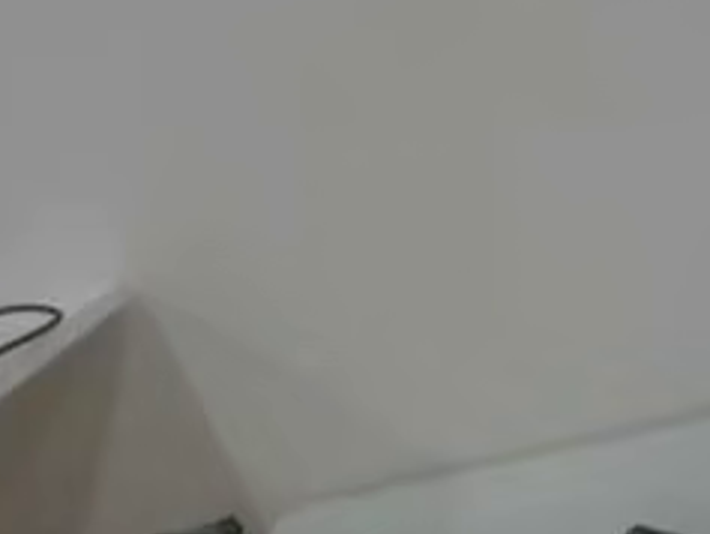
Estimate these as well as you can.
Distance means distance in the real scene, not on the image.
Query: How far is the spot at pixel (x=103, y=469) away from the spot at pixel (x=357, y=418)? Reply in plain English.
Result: Measured point to point, the spot at pixel (x=103, y=469) and the spot at pixel (x=357, y=418) are 21.0 cm apart.
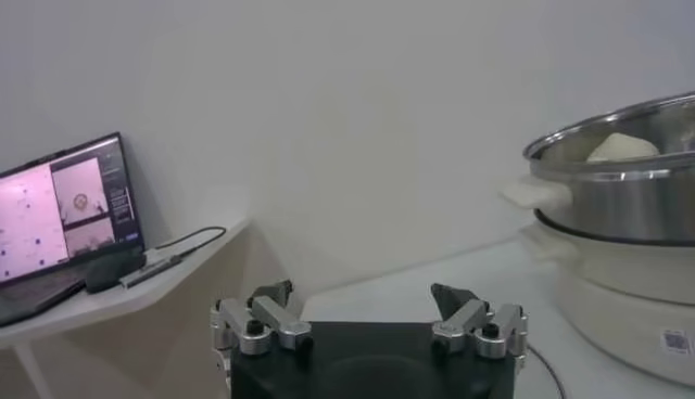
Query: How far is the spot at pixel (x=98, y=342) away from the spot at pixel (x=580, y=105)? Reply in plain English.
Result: Measured point to point, the spot at pixel (x=98, y=342) and the spot at pixel (x=580, y=105) are 114.9 cm apart.
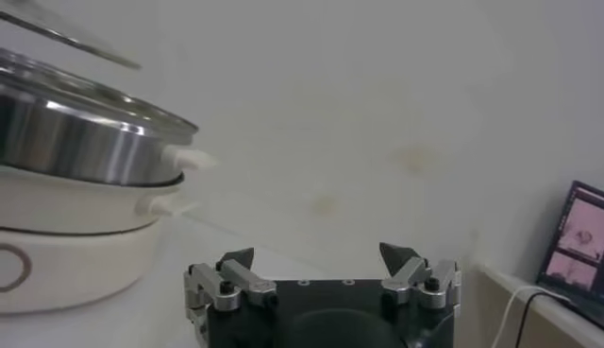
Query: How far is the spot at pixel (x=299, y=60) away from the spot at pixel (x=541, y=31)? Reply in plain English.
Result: Measured point to point, the spot at pixel (x=299, y=60) and the spot at pixel (x=541, y=31) are 53.5 cm apart.
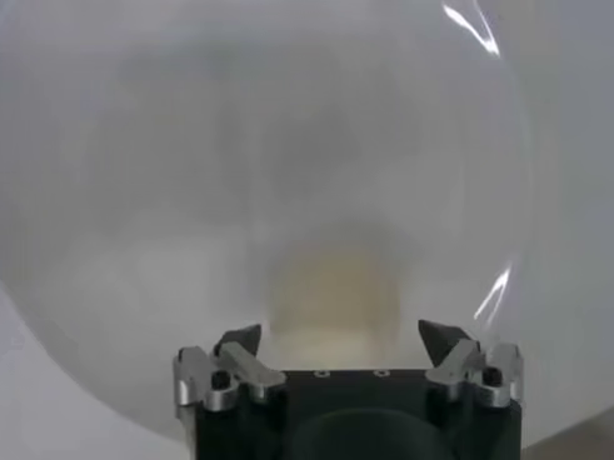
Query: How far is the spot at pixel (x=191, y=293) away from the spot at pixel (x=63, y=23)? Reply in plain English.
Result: Measured point to point, the spot at pixel (x=191, y=293) and the spot at pixel (x=63, y=23) are 15.2 cm apart.
